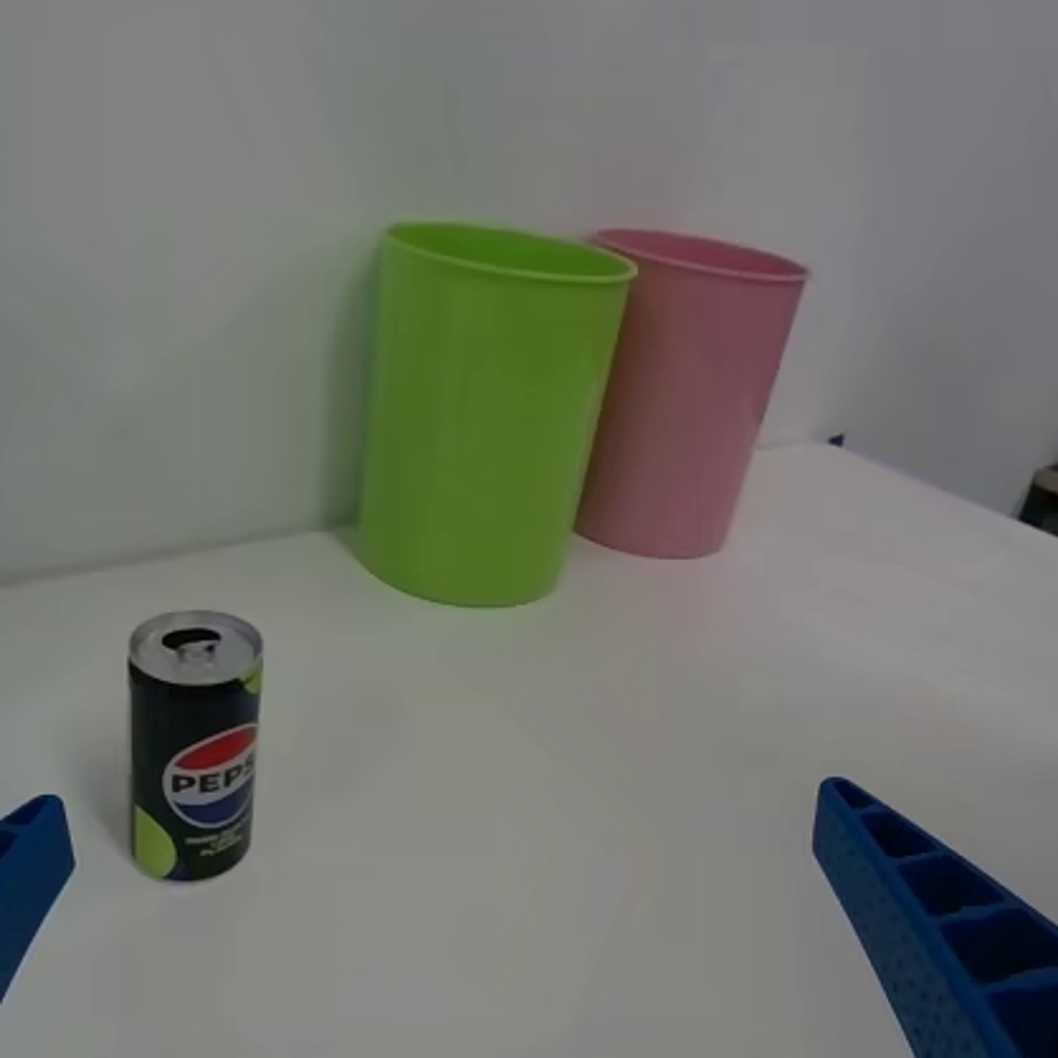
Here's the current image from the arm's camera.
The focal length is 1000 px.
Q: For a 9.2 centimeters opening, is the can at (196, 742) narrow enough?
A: Yep
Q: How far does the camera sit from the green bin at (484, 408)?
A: Roughly 61 centimeters
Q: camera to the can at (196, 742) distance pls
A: Roughly 38 centimeters
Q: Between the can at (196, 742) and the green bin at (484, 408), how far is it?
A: Roughly 30 centimeters
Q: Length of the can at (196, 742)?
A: Roughly 11 centimeters
